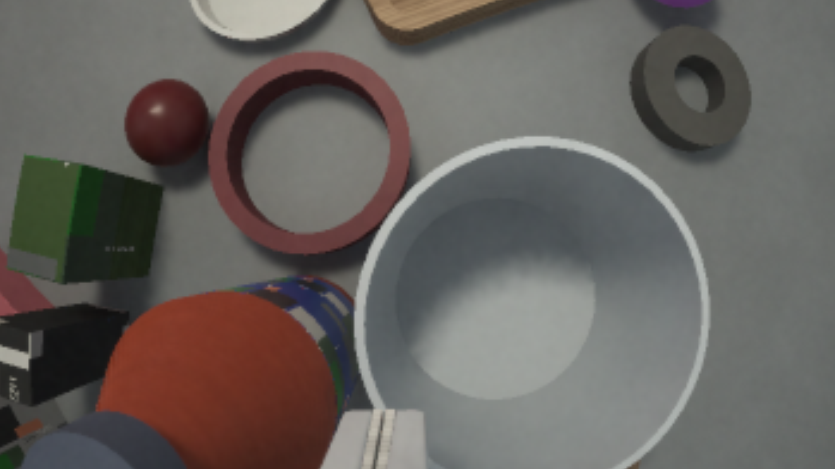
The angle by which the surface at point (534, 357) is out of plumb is 90°.
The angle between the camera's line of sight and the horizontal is 88°.
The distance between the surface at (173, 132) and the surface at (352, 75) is 0.086 meters.
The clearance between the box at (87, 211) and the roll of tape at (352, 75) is 0.035 meters.
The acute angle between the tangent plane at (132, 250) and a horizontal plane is 90°.
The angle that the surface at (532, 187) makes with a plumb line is 7°.
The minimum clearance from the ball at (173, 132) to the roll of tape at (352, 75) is 0.005 meters.
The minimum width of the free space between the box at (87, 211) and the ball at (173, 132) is 0.008 meters.
